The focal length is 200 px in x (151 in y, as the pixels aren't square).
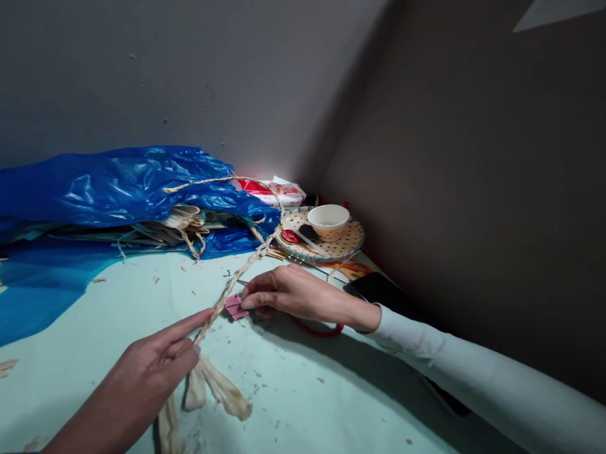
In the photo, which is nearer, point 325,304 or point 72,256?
point 325,304

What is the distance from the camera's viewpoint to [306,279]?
0.21 m

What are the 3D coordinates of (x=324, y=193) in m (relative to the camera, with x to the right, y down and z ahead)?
(0.059, -0.130, 0.584)

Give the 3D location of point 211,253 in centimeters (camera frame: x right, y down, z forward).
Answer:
(-15.3, 6.1, 31.0)

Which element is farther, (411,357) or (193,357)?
(411,357)

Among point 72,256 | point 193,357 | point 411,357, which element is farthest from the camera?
point 72,256

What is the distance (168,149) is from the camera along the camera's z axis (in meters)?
0.32

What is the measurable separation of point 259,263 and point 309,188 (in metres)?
0.33

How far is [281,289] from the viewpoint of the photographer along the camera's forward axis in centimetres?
21.9

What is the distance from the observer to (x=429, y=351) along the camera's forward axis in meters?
0.18

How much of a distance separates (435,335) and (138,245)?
40.2cm

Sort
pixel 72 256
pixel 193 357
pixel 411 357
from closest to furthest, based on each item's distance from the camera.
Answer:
pixel 193 357
pixel 411 357
pixel 72 256

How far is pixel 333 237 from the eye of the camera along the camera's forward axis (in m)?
0.40

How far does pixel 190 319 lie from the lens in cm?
18.7

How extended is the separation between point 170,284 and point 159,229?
12.5 cm

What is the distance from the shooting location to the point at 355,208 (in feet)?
1.52

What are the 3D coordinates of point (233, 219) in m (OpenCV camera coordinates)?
(-0.142, -0.019, 0.386)

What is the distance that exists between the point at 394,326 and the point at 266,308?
0.450 ft

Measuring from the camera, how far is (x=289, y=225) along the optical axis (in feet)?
1.42

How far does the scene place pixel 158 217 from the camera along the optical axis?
9.41 inches

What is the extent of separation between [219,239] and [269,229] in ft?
0.32

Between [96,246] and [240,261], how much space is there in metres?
0.23
